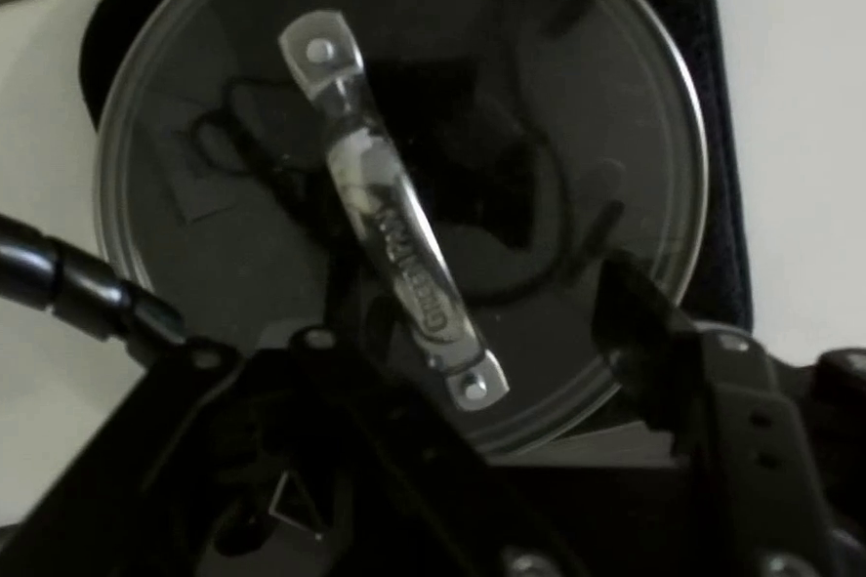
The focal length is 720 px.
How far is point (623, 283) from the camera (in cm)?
15.5
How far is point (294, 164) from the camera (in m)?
0.21
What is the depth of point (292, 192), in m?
0.21
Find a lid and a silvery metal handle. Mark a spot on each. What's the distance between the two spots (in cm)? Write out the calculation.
Lid: at (530, 80), depth ~ 19.4 cm
Silvery metal handle: at (322, 56), depth ~ 18.0 cm
Gap in the image plane ~ 5.6 cm
Depth gap = 19.4 - 18.0 = 1.4 cm
Distance = sqrt(gap in the image plane**2 + depth gap**2) = sqrt(5.6**2 + 1.4**2) = 5.8 cm
